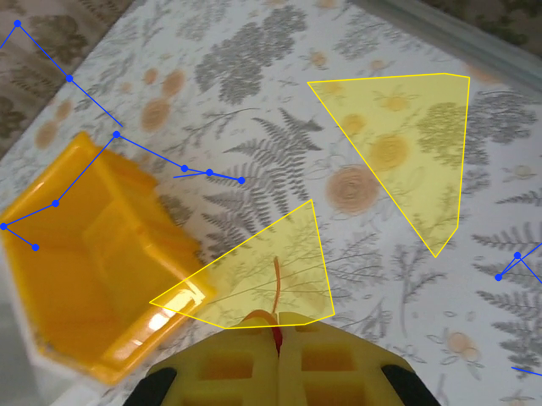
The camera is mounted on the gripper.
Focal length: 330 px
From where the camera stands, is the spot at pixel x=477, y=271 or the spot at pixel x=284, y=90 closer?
The spot at pixel x=477, y=271.
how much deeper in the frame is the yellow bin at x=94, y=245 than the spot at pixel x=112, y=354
Roughly 9.2 cm.
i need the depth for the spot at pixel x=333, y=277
Roughly 25.6 cm.
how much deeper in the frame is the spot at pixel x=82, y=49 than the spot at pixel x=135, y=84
Roughly 7.1 cm.
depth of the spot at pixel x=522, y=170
Roughly 22.6 cm.
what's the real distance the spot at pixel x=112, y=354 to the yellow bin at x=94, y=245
Roughly 13.4 cm.
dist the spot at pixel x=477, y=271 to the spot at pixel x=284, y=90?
Roughly 22.0 cm.
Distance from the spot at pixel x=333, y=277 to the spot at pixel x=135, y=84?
Roughly 32.4 cm.
